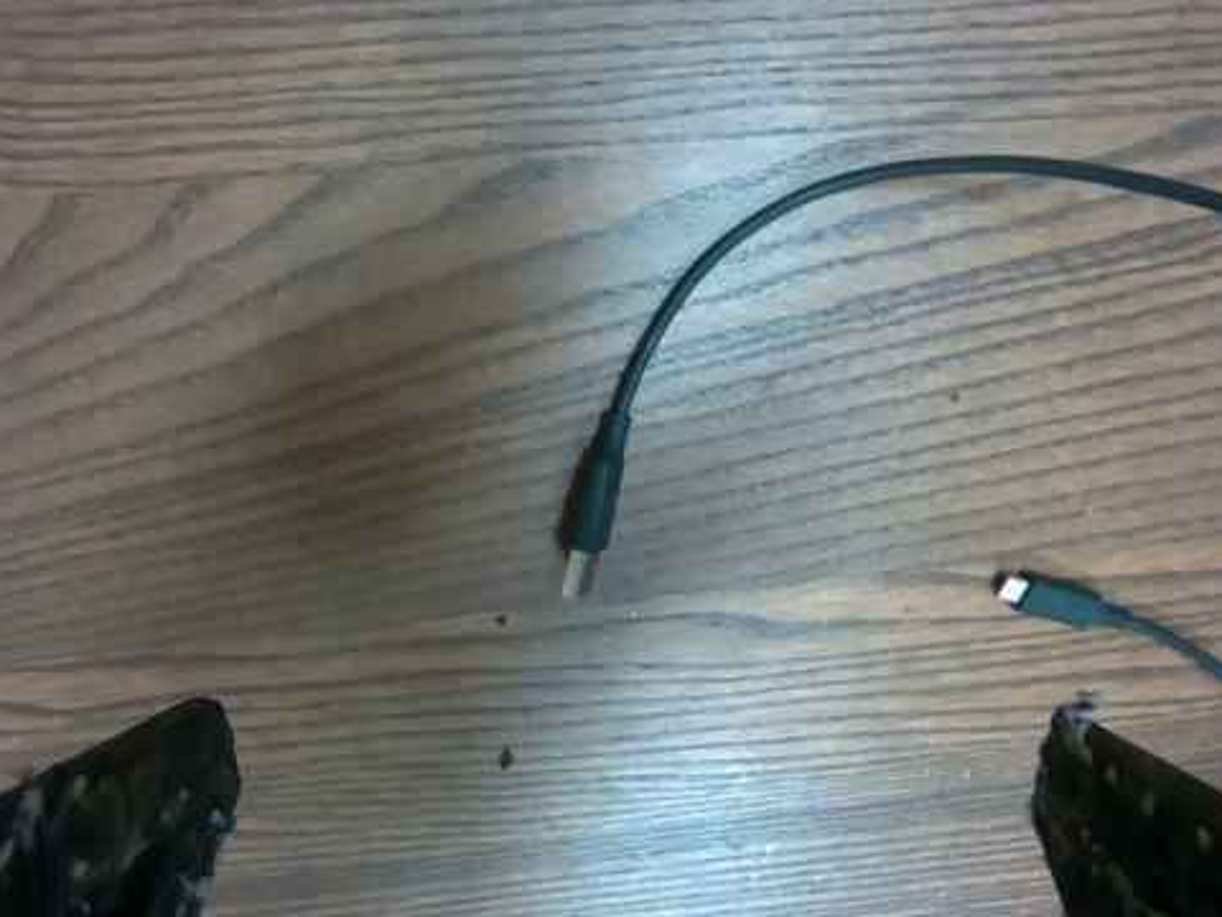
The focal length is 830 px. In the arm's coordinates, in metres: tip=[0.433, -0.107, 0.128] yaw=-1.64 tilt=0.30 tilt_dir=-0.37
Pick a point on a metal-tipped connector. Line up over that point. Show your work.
Metal-tipped connector: at (584, 561)
Where the gripper would land: (599, 505)
Offset right in the image: about -0.005 m
Offset up in the image: about -0.017 m
Image right, in the arm's axes = (cos(yaw), sin(yaw)) = (cos(-1.64), sin(-1.64)) = (-0.069, -0.998)
Image up, in the arm's axes = (-sin(yaw), cos(yaw)) = (0.998, -0.069)
Move = offset right * image right + offset up * image up = -0.005 * (-0.069, -0.998) + (-0.017) * (0.998, -0.069) = (-0.017, 0.006) m
Goal = tip + move = (0.433, -0.107) + (-0.017, 0.006) = (0.416, -0.101) m
Length of the move = sqrt((-0.017)^2 + 0.006^2) = 0.018 m
Lined up to begin with (within 0.02 m)? 0.018 < 0.02, so yes
